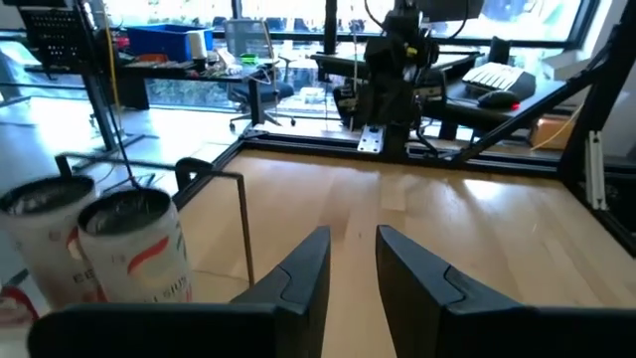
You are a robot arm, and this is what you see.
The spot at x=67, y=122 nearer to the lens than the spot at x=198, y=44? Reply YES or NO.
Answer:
NO
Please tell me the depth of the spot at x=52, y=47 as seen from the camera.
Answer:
2.01 metres
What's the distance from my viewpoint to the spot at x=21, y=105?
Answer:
3.83 metres
